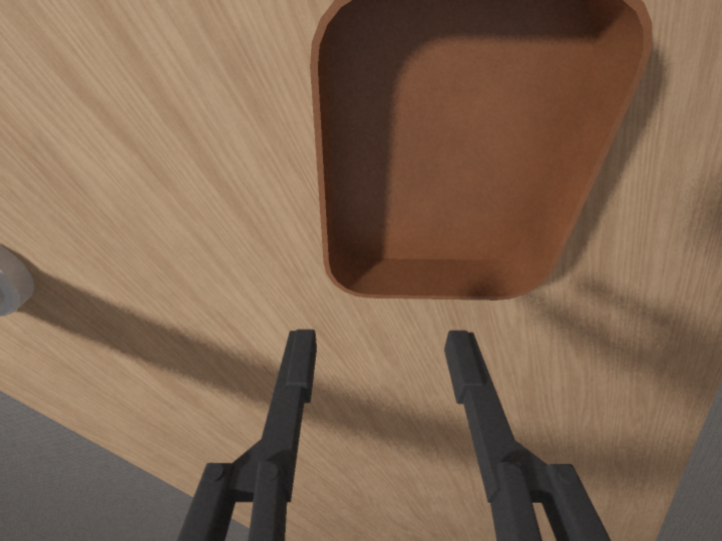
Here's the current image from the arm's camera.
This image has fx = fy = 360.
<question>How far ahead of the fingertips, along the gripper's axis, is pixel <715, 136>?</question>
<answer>14.2 centimetres.</answer>
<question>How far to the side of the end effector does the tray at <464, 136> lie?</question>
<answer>6.0 centimetres right.</answer>
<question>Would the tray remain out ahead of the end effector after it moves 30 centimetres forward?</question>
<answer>No.</answer>
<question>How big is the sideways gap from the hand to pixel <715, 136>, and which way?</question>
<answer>22.5 centimetres right.</answer>
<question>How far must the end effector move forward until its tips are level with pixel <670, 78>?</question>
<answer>14.2 centimetres.</answer>
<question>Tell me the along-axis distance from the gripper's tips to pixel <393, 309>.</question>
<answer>14.6 centimetres.</answer>
